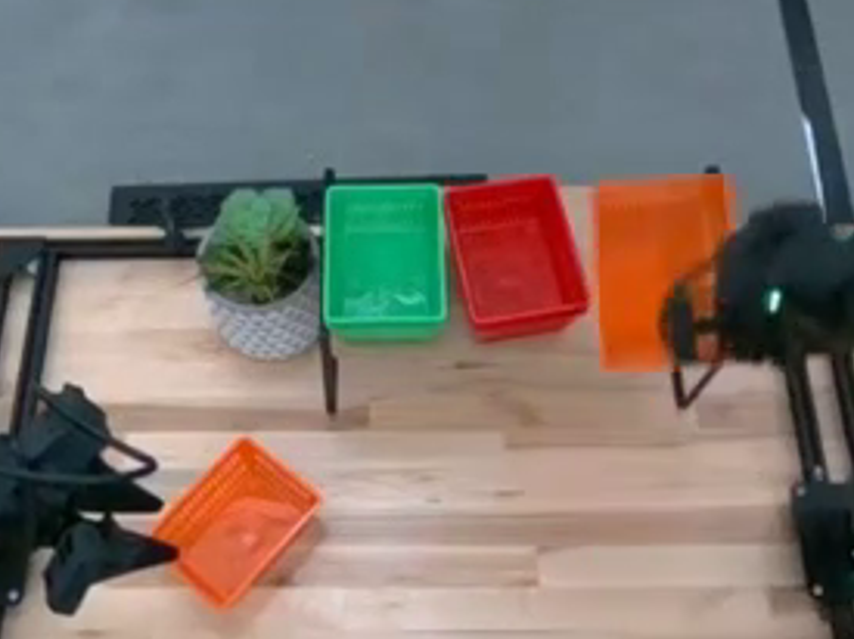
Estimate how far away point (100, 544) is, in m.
0.645
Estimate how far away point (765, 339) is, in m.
0.728
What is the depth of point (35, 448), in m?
0.671
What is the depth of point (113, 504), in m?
0.769
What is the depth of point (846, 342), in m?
0.654
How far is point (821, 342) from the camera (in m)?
0.675
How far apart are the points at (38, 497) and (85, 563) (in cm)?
7.3
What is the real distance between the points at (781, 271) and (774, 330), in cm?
12.3
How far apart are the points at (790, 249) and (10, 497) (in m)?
0.527
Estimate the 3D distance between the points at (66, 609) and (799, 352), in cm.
53.6
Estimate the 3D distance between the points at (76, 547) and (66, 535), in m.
0.016
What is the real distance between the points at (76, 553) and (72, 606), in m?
0.041
